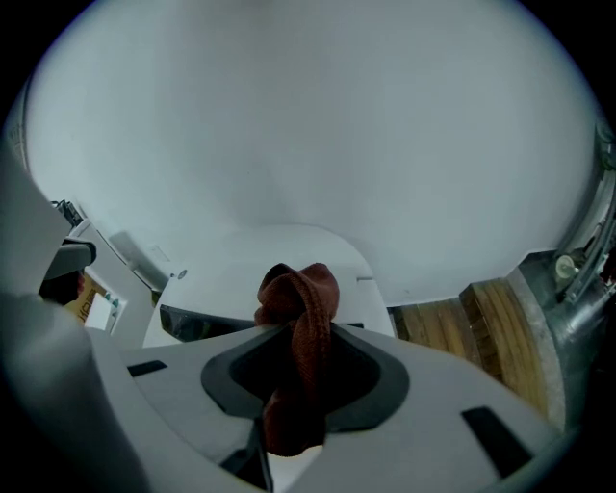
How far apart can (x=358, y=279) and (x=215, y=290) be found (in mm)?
194

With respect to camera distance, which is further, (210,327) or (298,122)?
(298,122)

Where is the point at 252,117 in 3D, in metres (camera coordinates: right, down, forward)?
(-0.081, -0.191, 0.161)

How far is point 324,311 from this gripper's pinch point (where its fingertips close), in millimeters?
26

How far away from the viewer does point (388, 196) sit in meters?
0.234

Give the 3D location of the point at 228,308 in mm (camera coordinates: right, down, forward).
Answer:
(-96, 71, 155)

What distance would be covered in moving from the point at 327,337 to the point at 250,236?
0.778 ft

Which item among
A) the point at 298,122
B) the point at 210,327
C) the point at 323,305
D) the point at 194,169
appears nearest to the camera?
the point at 323,305

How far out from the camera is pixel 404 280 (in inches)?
16.11

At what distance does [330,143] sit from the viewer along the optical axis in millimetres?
185

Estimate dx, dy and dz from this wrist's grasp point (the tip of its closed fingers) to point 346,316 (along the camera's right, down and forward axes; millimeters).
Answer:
(48, 19, 38)

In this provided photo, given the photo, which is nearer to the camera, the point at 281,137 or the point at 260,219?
the point at 281,137

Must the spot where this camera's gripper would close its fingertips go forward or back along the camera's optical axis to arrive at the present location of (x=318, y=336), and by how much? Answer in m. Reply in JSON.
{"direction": "back", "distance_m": 0.024}

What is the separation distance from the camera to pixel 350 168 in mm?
208

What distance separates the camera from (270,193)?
0.247 meters

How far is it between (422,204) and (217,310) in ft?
1.242

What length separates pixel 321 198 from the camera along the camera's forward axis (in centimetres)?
24.9

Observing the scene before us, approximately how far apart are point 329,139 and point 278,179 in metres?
0.104

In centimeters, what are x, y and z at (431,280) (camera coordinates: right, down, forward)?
(42.5, 10.9, 40.6)

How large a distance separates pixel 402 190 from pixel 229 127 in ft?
1.001

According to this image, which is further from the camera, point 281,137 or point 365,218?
point 365,218

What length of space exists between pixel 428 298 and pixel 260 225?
27.11 inches

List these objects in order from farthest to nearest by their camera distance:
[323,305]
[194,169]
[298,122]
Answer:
[194,169] > [298,122] > [323,305]

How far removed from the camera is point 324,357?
0.258 feet

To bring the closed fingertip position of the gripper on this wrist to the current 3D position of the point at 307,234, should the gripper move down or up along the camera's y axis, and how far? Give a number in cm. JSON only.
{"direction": "up", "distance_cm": 7.9}

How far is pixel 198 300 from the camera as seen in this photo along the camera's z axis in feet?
0.541

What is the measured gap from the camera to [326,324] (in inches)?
3.44
